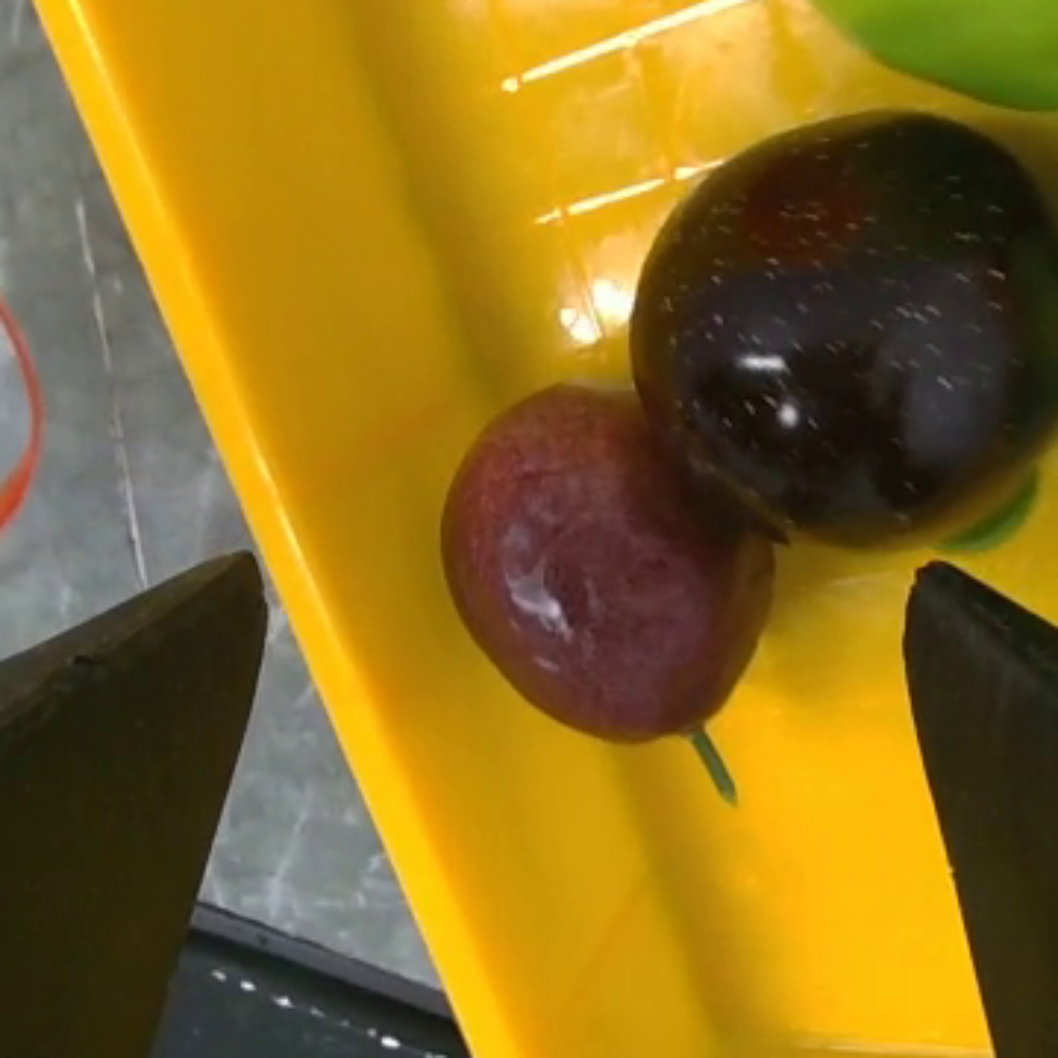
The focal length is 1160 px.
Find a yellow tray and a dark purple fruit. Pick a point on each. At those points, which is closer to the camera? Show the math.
Yellow tray: at (412, 30), depth ~ 22.0 cm
Dark purple fruit: at (859, 310), depth ~ 14.9 cm
Comparison: 14.9 < 22.0
Closer: dark purple fruit
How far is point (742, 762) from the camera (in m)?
0.249
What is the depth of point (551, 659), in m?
0.192
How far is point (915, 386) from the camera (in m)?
0.150
